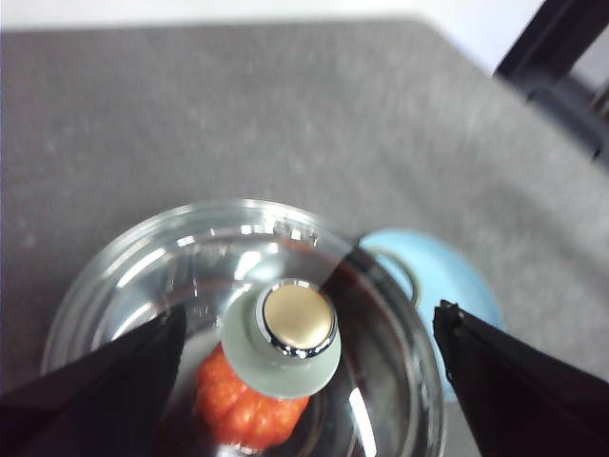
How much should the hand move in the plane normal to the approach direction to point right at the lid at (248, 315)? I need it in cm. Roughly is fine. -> left by 3 centimeters and down by 5 centimeters
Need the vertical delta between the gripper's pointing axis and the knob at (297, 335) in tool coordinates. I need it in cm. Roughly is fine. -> down by 6 centimeters
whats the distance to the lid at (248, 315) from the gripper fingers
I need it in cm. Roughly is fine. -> approx. 11 centimeters
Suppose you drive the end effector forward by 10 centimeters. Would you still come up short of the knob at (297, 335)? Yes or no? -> no
